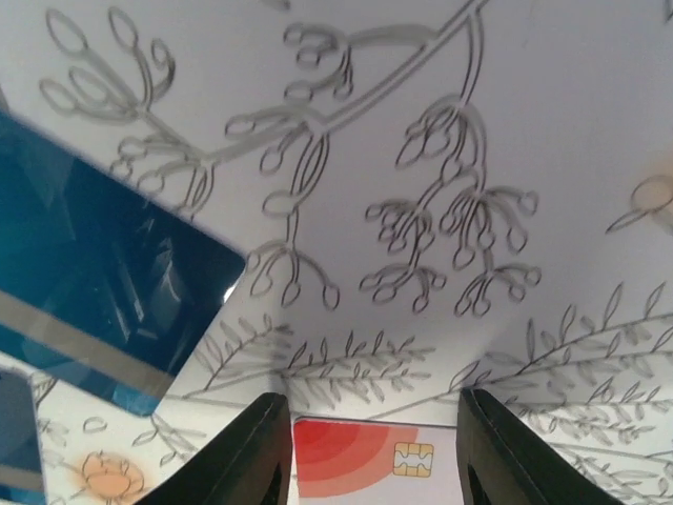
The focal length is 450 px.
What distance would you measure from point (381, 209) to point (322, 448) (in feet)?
0.198

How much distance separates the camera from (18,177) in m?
0.078

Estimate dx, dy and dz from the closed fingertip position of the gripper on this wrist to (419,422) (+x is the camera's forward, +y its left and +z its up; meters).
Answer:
(0.001, -0.008, -0.002)

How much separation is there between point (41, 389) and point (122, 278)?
0.042 m

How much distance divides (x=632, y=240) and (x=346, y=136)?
0.049 metres

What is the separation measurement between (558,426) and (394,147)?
69mm

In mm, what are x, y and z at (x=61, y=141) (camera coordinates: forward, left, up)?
(74, 43, 17)

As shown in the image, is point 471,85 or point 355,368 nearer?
point 471,85

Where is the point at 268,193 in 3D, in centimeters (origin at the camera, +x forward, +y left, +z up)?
(7.4, 1.1, 1.0)

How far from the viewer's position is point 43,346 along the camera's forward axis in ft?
0.321

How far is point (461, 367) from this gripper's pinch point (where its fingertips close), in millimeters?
21

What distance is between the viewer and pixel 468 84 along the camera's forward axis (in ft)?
0.201

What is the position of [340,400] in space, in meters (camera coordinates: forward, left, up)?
(0.095, -0.001, -0.031)

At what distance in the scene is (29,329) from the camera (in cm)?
9.6

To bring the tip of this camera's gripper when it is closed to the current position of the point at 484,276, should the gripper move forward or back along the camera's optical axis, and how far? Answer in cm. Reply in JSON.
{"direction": "back", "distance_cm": 1.9}

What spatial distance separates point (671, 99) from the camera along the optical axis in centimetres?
5.8

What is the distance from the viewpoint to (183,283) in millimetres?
85

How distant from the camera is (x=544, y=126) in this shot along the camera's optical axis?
0.063 meters

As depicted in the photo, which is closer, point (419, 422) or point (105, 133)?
point (105, 133)

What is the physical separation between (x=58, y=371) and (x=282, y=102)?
79 mm

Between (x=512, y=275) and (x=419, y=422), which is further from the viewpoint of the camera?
(x=419, y=422)

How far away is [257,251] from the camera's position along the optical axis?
80mm

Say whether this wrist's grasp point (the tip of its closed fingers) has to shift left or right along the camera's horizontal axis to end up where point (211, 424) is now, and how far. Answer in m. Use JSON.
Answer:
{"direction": "left", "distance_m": 0.037}

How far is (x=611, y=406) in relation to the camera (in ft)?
0.285

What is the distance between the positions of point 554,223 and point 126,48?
0.225 ft
